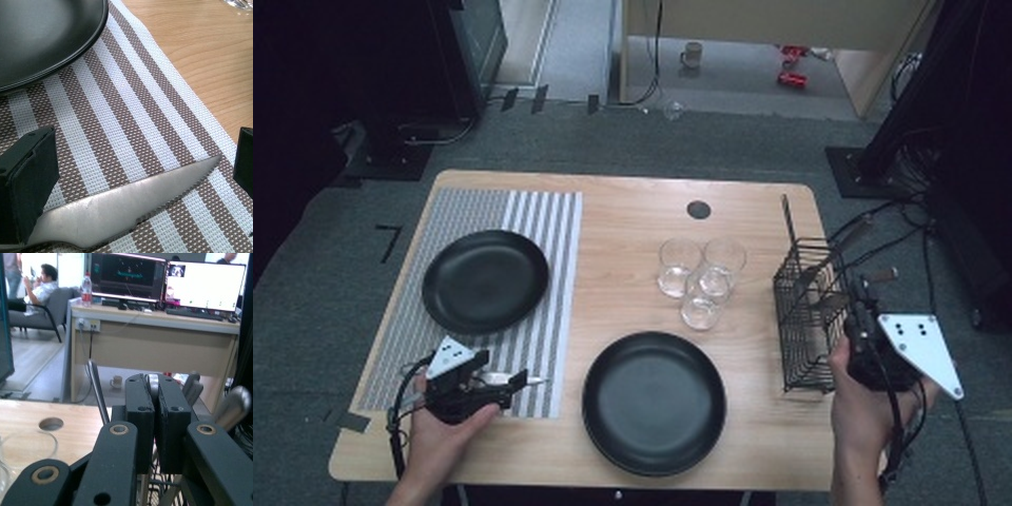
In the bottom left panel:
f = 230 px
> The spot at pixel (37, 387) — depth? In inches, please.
I'd estimate 80.3 inches.
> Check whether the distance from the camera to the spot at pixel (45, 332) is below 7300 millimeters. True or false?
True
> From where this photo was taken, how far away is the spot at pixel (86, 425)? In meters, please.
The camera is 0.490 meters from the spot at pixel (86, 425).
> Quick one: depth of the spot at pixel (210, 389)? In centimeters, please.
195.5 centimeters from the camera.
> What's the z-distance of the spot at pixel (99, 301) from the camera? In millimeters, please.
About 1939 millimeters.
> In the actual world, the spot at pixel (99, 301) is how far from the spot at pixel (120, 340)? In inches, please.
About 20.4 inches.
